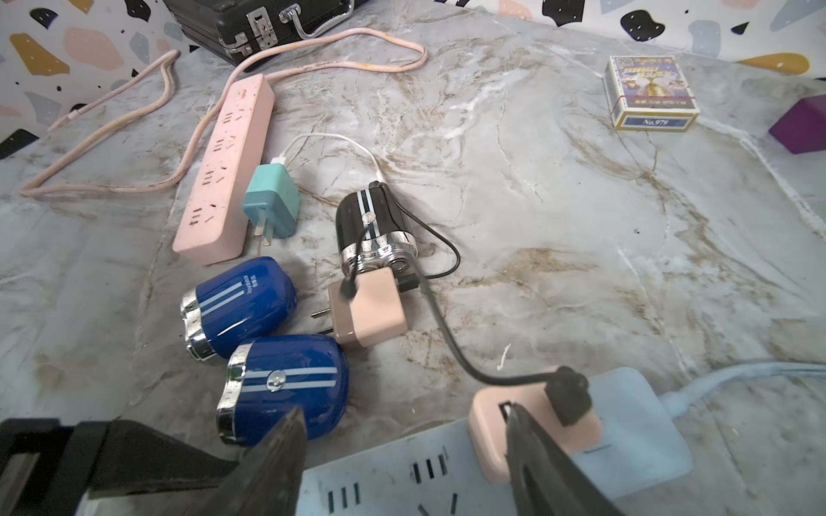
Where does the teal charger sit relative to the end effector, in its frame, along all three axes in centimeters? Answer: 10.6 cm left, then 2.5 cm up, then 15.5 cm forward
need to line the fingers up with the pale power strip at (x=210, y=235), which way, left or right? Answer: left
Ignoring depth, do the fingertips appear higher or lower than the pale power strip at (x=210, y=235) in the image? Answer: lower
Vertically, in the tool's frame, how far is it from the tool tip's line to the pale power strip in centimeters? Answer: 0.1 cm up
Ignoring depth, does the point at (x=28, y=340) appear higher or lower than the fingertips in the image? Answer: higher
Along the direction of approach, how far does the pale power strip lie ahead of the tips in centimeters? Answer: 14.4 cm
